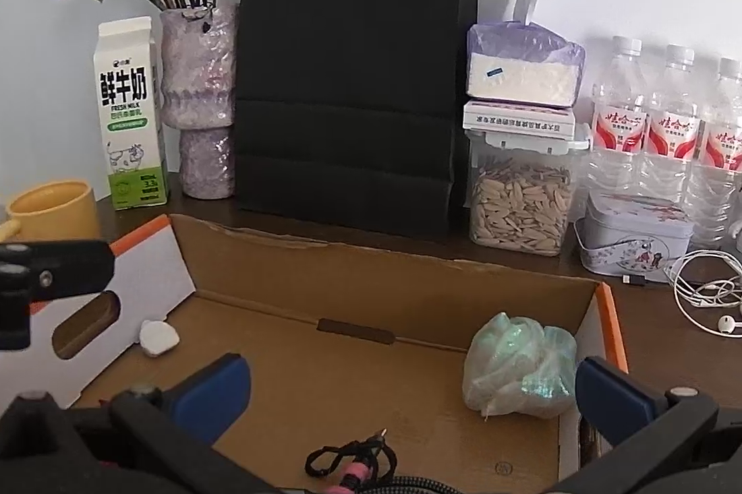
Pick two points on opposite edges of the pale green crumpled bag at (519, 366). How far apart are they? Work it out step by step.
Real size ≈ 5.4 cm
Opposite edges: (516, 413), (523, 317)
Apparent size = √((523 - 516)² + (413 - 317)²) = 96 px
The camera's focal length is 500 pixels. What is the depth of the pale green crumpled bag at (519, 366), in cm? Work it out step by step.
Depth = focal length · real size / apparent size = 500 · 5.4 / 96 = 28.1 cm
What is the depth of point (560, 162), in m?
0.457
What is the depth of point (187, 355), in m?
0.316
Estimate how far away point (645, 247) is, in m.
0.441
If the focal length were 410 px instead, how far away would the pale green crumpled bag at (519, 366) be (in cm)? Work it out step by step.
Depth = focal length · real size / apparent size = 410 · 5.4 / 96 = 23.1 cm
